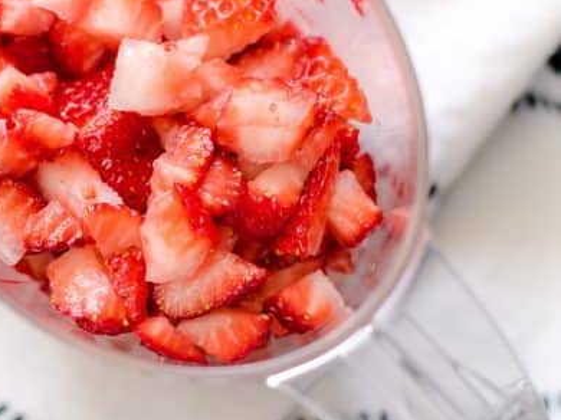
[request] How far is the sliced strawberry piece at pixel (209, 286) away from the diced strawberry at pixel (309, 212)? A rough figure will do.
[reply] roughly 2 centimeters
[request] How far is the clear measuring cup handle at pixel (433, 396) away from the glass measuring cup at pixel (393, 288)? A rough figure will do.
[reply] roughly 3 centimeters
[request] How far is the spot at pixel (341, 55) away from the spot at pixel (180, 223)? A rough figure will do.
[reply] roughly 5 centimeters
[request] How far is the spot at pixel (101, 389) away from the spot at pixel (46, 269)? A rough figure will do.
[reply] roughly 5 centimeters
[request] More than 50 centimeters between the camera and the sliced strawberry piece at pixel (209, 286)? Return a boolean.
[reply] false
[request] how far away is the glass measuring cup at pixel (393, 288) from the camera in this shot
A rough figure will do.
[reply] It's about 40 centimeters away.
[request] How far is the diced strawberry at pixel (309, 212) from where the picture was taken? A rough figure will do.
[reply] Approximately 38 centimeters.
